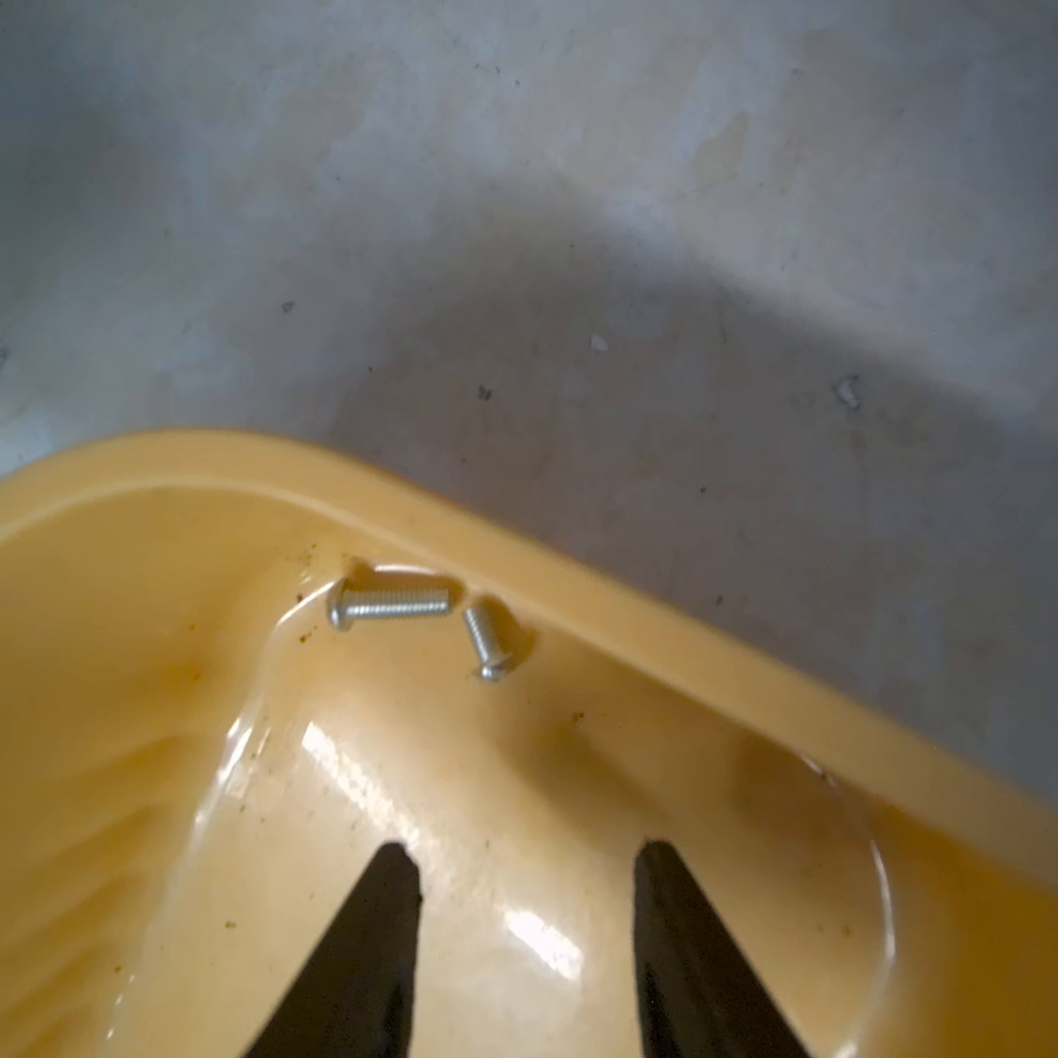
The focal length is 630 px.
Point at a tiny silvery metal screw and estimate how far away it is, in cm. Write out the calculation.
Pixel: (432, 600)
Edge pixels: (327, 605), (451, 605)
Size in the image = 451 − 327 = 124 px
Real size ≈ 2.5 cm
Depth = focal length × real size ÷ size in the image = 630 × 2.5 ÷ 124 = 12.7 cm
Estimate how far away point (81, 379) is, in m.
0.14
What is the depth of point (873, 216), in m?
0.11
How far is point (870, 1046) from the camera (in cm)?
11.3
